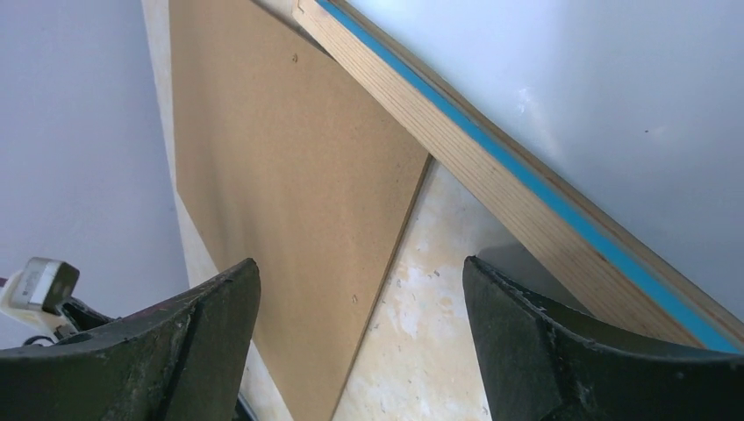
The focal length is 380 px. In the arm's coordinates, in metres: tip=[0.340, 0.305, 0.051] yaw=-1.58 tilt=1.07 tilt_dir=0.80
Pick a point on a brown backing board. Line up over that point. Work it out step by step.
Brown backing board: pixel (301, 164)
Where the gripper would land: (425, 249)
Error right in the picture ≈ -0.109 m
Error up in the picture ≈ 0.030 m
Picture right, in the arm's axes = (cos(yaw), sin(yaw)) = (cos(-1.58), sin(-1.58)) = (-0.009, -1.000)
Picture up, in the arm's axes = (-sin(yaw), cos(yaw)) = (1.000, -0.009)
Move = error right · picture right + error up · picture up = -0.109 · (-0.009, -1.000) + 0.030 · (1.000, -0.009) = (0.031, 0.109) m
Goal = tip + move = (0.340, 0.305) + (0.031, 0.109) = (0.371, 0.414) m
Distance to move = √(0.031² + 0.109²) = 0.113 m
Lined up to begin with (within 0.02 m)? 0.113 ≥ 0.02, so no
